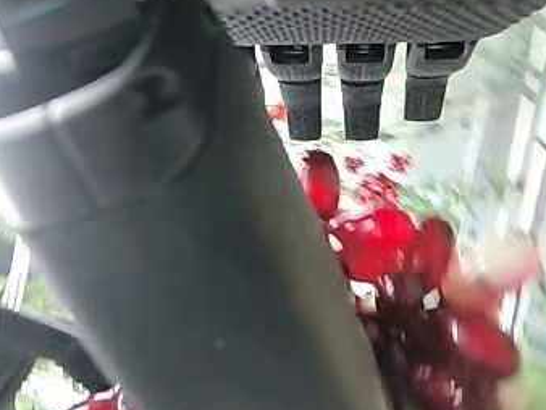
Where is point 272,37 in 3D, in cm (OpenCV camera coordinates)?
(0.0, -3.2, 9.1)

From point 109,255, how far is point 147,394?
0.081ft

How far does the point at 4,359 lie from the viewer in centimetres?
18.1

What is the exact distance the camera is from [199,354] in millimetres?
72

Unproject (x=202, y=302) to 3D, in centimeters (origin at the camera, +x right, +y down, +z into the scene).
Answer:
(-1.0, 1.3, 6.8)

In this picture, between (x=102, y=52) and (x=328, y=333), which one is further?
(x=328, y=333)

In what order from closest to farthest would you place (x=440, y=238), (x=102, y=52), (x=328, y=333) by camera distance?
(x=102, y=52) < (x=328, y=333) < (x=440, y=238)

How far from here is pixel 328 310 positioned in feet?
0.256

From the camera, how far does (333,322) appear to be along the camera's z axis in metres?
0.079

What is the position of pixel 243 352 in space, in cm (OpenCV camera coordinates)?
(-0.4, 2.2, 7.3)

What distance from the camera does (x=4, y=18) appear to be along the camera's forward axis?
0.054m

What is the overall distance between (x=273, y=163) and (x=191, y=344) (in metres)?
0.028

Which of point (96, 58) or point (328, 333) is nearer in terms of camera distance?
point (96, 58)

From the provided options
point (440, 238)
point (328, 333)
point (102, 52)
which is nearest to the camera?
point (102, 52)

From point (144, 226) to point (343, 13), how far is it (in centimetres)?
4.9

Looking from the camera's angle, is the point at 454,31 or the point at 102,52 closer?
the point at 102,52

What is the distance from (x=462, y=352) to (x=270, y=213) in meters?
0.117

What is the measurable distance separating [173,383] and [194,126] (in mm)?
39

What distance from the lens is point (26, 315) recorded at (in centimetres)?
18.7

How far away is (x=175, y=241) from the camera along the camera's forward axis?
0.064 m

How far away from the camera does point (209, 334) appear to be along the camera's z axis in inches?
2.78

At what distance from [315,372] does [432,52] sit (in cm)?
9.3

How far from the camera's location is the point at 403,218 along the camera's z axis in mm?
173
